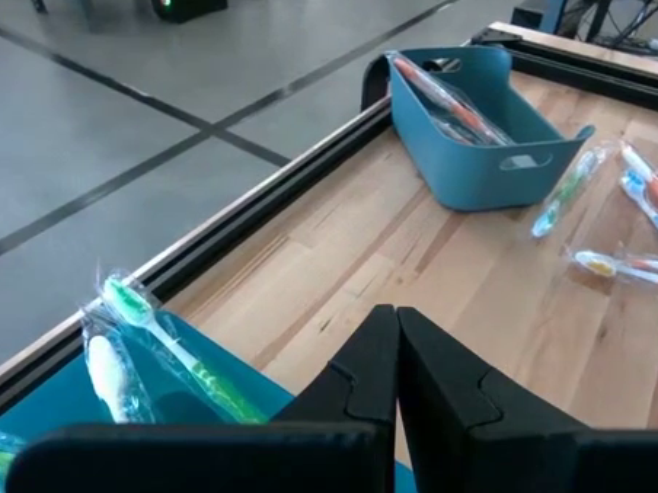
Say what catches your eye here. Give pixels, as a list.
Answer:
- teal bin (15, 439)

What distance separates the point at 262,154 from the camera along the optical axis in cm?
208.1

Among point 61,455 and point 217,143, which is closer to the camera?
point 61,455

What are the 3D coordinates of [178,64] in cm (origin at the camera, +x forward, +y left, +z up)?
(276.6, 86.4, 104.8)

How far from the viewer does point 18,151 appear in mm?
2059

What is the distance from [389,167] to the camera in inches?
19.12

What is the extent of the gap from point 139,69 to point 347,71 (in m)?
1.177

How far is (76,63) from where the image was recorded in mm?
2748

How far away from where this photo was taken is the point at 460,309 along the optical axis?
13.83 inches

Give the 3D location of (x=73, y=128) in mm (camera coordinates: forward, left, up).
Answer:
(2206, 1164, 538)

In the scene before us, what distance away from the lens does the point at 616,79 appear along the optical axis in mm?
624

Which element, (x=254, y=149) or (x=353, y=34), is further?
(x=353, y=34)

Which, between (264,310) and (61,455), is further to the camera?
(264,310)

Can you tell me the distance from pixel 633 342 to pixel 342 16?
3.587m

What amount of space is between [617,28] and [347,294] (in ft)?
10.181

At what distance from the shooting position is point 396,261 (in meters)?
0.388

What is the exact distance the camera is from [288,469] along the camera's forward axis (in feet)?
0.113

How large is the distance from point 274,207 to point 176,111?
2.146 meters
